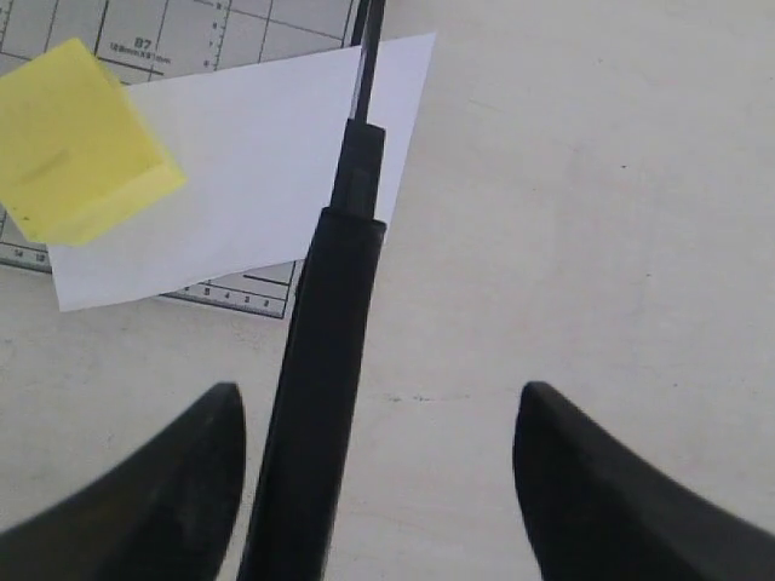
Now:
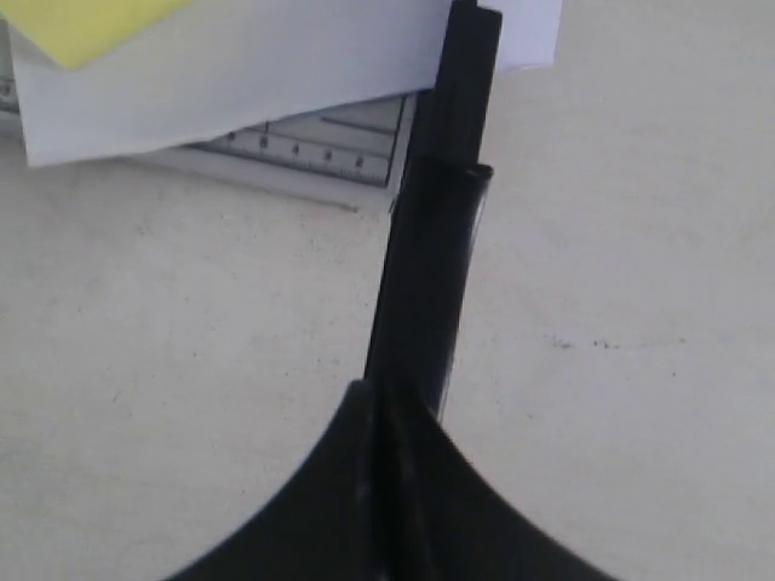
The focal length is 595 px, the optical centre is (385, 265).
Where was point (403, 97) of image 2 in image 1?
[295, 261]
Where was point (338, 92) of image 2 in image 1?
[253, 261]
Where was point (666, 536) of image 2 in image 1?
[454, 512]
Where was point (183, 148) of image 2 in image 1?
[156, 296]
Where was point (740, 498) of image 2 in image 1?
[499, 488]
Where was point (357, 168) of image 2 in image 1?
[265, 307]
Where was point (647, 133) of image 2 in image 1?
[453, 264]
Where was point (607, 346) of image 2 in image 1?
[421, 399]
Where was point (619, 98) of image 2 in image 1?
[437, 242]
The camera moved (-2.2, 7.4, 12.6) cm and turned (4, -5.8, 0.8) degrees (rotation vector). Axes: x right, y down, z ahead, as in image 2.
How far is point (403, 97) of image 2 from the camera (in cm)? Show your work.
In image 1: (295, 261)
Lens distortion: small
Corrected for the turn = (295, 261) rotated by (-4, 5.8, -0.8) degrees = (356, 303)
Shift in y = 303 - 97 = 206 px
Pixels from centre = 303 - 265 = 38 px
Depth = (focal length × move down - pixels from centre × move ahead) / shift = (595 × 7.4 - 38 × 12.6) / 206 = (4403 - 478.8) / 206 = 3924.2 / 206 = 19.0 cm
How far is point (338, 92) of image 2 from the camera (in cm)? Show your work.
In image 1: (253, 261)
Lens distortion: small
Corrected for the turn = (253, 261) rotated by (-4, 5.8, -0.8) degrees = (315, 304)
Shift in y = 304 - 92 = 212 px
Pixels from centre = 304 - 265 = 39 px
Depth = (focal length × move down - pixels from centre × move ahead) / shift = (595 × 7.4 - 39 × 12.6) / 212 = (4403 - 491.4) / 212 = 3911.6 / 212 = 18.5 cm
